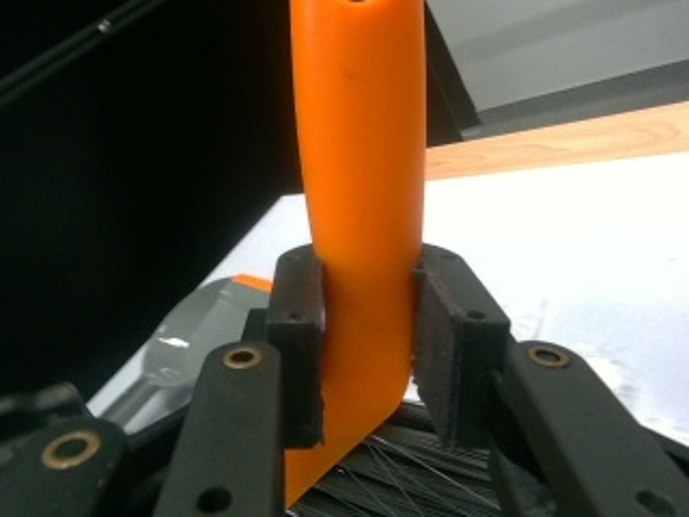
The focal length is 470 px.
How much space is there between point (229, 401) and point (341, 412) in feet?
0.156

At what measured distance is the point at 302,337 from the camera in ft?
0.245

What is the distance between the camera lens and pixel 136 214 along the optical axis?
2.574 ft

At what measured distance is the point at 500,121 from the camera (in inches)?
79.22

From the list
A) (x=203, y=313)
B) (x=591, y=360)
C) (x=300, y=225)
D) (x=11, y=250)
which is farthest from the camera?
(x=11, y=250)

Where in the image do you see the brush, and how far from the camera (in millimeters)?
(358,203), 88 millimeters

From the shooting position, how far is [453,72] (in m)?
1.955

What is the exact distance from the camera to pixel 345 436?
10.7 cm

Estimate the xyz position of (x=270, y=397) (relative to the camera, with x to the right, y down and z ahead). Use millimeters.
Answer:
(-10, 19, 62)

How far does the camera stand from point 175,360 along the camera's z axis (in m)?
0.477

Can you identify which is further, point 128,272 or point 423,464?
point 128,272

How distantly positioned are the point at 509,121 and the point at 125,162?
1652mm

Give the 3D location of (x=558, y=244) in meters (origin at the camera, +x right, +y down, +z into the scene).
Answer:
(0.141, -0.009, 0.315)

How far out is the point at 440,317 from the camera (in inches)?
3.30

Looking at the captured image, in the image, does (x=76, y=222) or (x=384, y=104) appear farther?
(x=76, y=222)

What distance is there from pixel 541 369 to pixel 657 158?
1.074 ft

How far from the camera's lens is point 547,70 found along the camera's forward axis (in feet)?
6.082

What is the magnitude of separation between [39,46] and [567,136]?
0.813 metres
